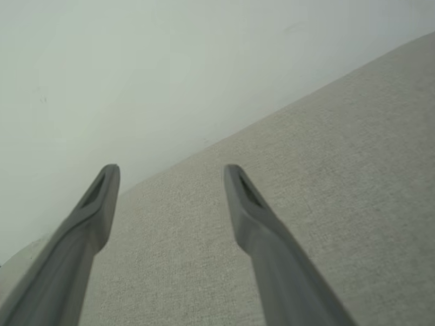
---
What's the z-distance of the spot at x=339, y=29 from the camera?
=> 21.4 inches.
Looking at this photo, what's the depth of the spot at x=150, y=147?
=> 25.9 inches.
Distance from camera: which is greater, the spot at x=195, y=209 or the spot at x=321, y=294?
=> The spot at x=195, y=209.
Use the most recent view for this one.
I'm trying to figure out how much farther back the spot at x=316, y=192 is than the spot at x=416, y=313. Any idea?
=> 3.9 inches.
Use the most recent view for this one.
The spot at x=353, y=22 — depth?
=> 21.2 inches.
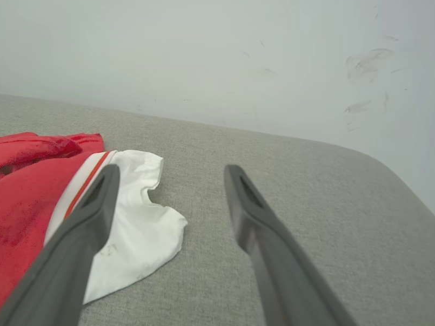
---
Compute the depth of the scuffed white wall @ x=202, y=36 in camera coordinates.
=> 20.8 inches.
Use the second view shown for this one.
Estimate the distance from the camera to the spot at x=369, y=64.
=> 22.5 inches.
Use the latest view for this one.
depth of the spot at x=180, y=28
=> 20.5 inches.
